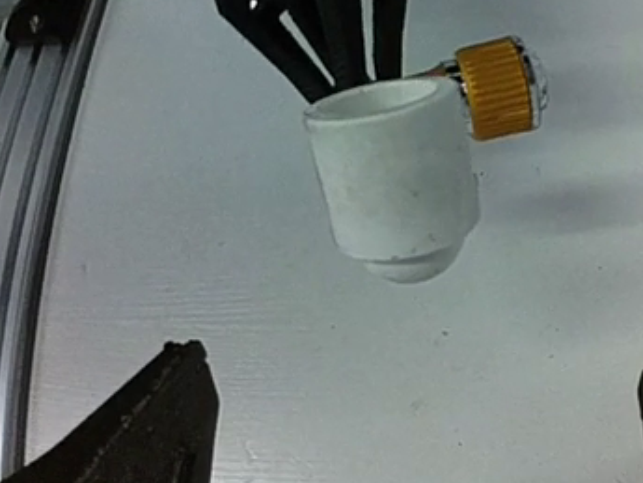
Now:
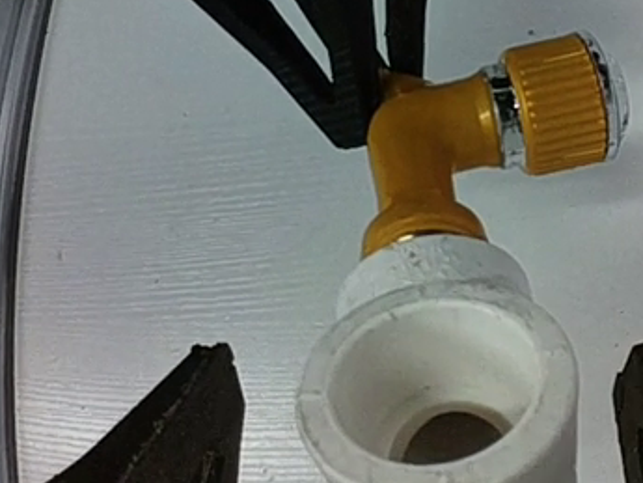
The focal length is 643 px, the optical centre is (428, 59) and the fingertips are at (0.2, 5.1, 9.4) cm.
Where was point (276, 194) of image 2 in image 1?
[274, 224]
